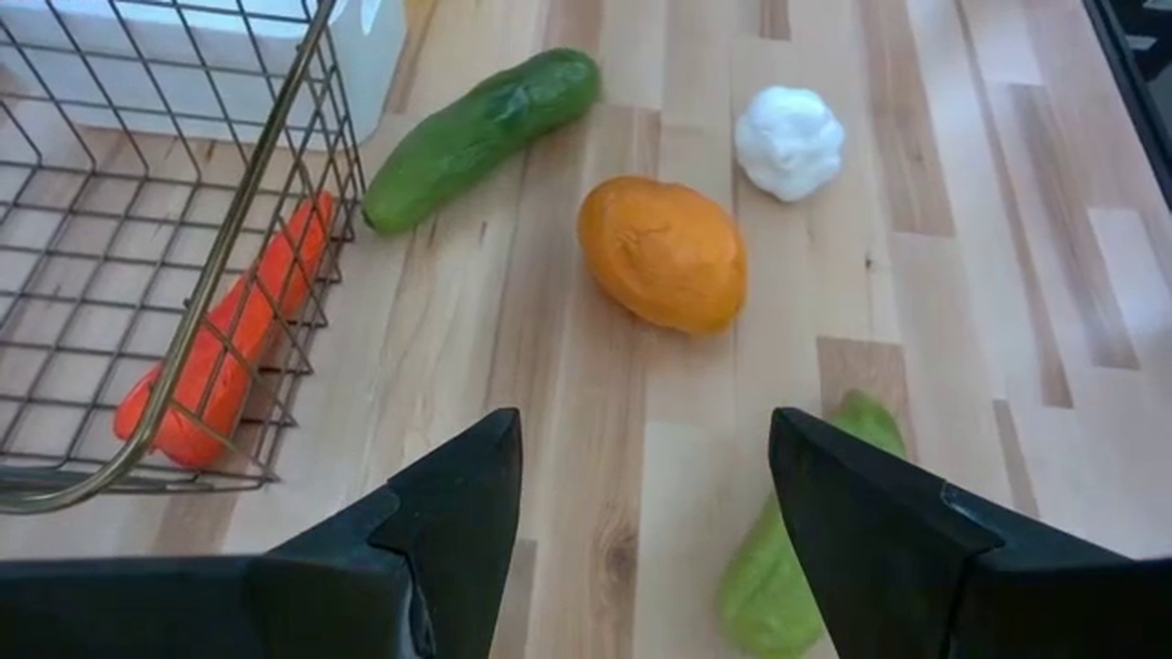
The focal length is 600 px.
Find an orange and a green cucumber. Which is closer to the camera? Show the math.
Orange: at (661, 244), depth: about 25.7 cm
Green cucumber: at (539, 94), depth: about 32.4 cm
Depths: 25.7 < 32.4
Closer: orange
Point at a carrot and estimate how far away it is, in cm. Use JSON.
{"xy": [185, 451], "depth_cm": 23.9}
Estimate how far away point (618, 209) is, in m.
0.266
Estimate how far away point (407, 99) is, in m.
0.358
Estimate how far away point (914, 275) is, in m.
0.328
